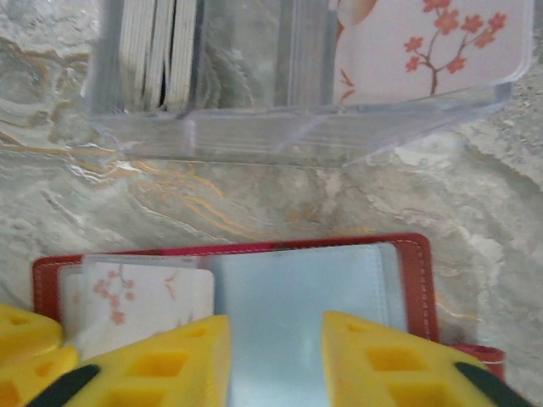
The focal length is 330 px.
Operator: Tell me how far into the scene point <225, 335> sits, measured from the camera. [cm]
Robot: Its depth is about 8.9 centimeters.
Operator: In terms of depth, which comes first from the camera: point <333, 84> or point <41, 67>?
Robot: Point <333, 84> is closest.
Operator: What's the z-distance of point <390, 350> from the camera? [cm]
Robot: 7.2 centimeters or so.
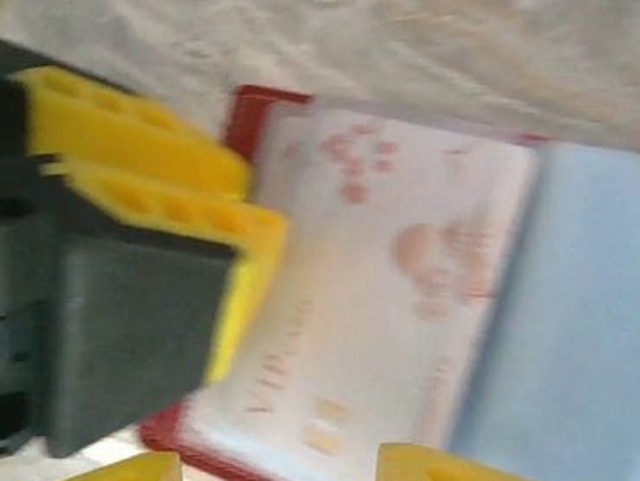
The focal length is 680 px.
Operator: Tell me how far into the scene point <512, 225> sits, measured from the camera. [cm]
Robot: Its depth is about 15.4 centimeters.
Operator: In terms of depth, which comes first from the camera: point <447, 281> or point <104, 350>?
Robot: Point <104, 350> is closest.
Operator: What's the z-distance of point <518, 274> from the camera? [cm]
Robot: 15.5 centimeters or so.
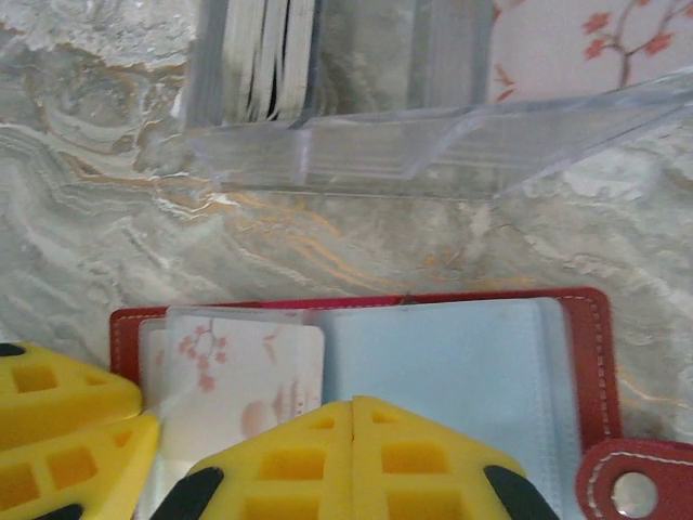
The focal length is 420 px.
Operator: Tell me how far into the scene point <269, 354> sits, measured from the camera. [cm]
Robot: Its depth is about 12.4 centimeters.
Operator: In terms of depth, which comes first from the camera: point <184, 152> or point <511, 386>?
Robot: Point <511, 386> is closest.
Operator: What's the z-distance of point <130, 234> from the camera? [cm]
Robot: 15.1 centimeters or so.
